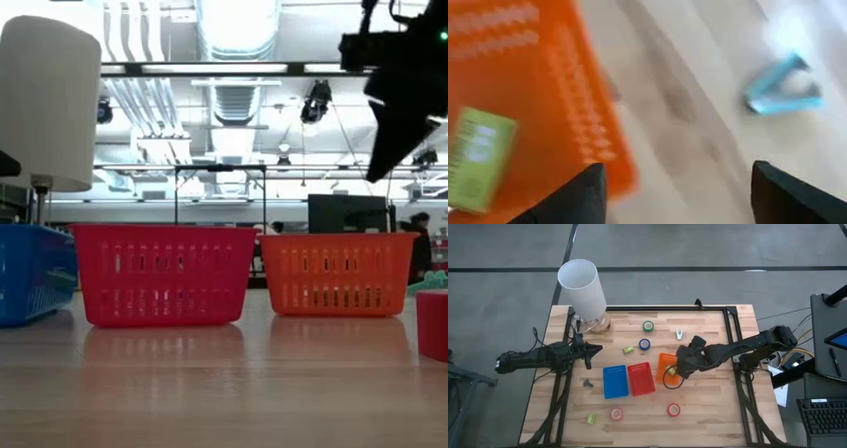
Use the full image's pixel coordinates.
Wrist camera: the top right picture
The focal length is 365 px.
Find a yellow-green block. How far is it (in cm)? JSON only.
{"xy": [470, 163], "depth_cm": 18.8}
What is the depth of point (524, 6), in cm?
18.8
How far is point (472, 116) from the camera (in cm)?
19.5
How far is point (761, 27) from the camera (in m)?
0.30
